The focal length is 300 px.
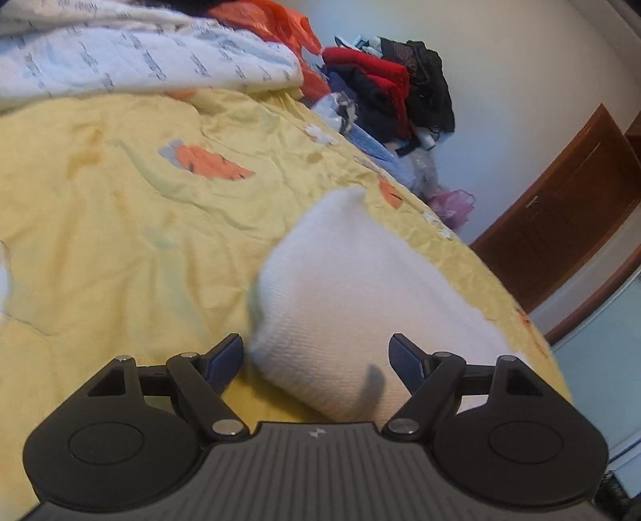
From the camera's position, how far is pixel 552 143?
1.633 meters

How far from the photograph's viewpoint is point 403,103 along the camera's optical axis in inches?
56.99

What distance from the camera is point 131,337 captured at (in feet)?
0.387

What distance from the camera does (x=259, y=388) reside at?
14.1 cm

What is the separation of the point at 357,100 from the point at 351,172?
3.839 feet

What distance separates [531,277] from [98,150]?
109.46 inches

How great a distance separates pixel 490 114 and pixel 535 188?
672 mm

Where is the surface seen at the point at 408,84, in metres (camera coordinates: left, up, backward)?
(-0.521, 1.031, -1.406)

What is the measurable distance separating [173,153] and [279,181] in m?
0.112

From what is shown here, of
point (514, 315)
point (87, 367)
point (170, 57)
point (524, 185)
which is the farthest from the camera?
point (524, 185)

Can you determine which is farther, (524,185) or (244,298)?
(524,185)

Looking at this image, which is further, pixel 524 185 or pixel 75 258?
pixel 524 185

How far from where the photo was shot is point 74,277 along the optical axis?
0.112 meters

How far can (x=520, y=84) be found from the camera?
1.542 m

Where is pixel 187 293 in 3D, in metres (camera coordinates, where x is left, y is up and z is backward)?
(0.068, -0.014, -0.150)

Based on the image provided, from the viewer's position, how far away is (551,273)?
6.563ft

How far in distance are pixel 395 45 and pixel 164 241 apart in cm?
194.5

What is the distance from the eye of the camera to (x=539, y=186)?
5.852ft

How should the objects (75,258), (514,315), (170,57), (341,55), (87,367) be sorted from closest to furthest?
(87,367)
(75,258)
(170,57)
(514,315)
(341,55)

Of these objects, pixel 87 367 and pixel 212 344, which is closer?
pixel 87 367

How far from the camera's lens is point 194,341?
0.135 meters

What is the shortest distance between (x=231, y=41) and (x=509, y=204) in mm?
2328

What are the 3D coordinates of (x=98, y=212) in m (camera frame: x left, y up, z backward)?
(0.129, 0.033, -0.142)
